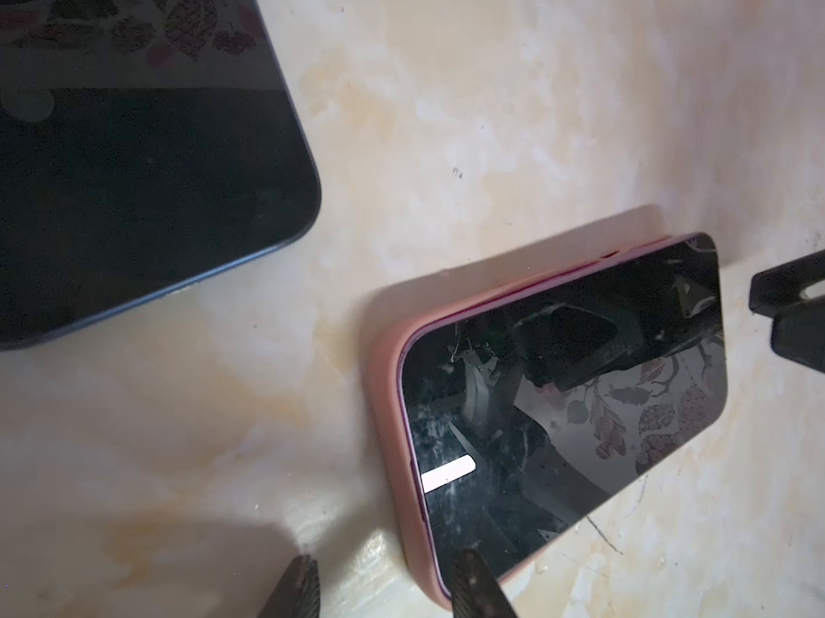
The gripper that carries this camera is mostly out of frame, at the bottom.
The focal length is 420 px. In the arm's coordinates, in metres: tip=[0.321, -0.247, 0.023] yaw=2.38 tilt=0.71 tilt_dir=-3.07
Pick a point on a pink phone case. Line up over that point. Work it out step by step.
Pink phone case: pixel (382, 378)
Spot straight below the gripper: (352, 560)
Gap right in the image ~ 0.003 m
Gap up in the image ~ 0.043 m
Image right, in the arm's axes = (cos(yaw), sin(yaw)) = (cos(2.38), sin(2.38)) = (-0.724, 0.690)
Image up, in the arm's axes = (-sin(yaw), cos(yaw)) = (-0.690, -0.724)
Move = gap right * image right + gap up * image up = 0.003 * (-0.724, 0.690) + 0.043 * (-0.690, -0.724) = (-0.032, -0.029) m
Target = tip + move = (0.321, -0.247) + (-0.032, -0.029) = (0.289, -0.276) m
Length of the move = sqrt((-0.032)**2 + (-0.029)**2) = 0.043 m
Lined up before the move (within 0.02 m)? 0.043 >= 0.02, so no
